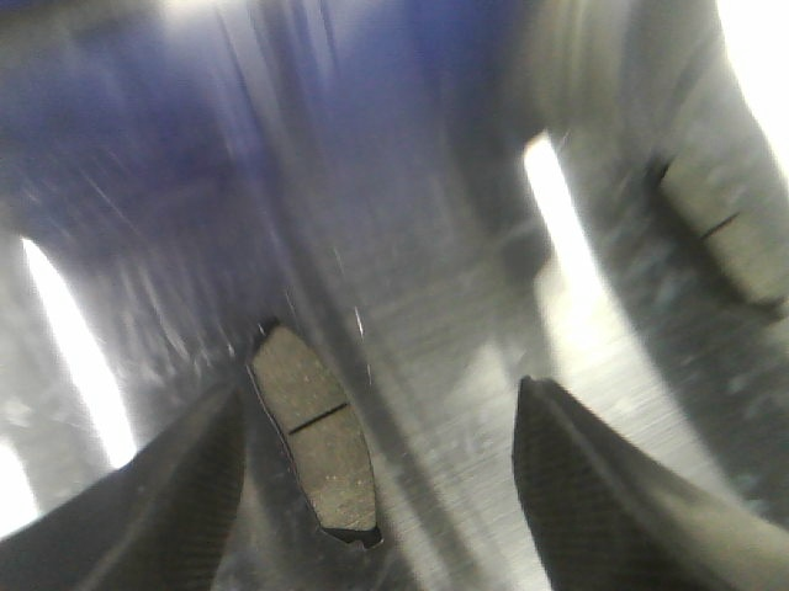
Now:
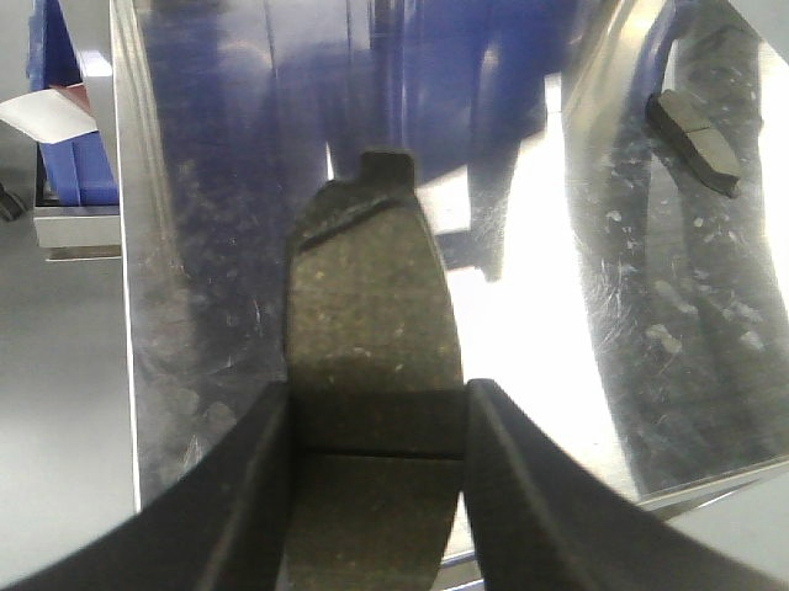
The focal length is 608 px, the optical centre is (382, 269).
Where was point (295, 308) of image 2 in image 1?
moved
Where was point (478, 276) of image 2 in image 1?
out of view
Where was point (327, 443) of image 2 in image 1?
moved
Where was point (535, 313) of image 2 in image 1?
out of view
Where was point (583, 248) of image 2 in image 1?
hidden
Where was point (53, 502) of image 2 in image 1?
hidden
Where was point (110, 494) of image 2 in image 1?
hidden
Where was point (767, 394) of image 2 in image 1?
out of view
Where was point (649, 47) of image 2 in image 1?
[644, 49]
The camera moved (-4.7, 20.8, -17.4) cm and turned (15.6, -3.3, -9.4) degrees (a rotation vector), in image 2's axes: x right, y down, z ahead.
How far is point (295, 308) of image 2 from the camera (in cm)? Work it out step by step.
In image 1: it moved, so can't triangulate
Estimated depth ≈ 11.1 cm
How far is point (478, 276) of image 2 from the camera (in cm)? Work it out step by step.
In image 1: out of view, so can't triangulate
Estimated depth ≈ 39.3 cm
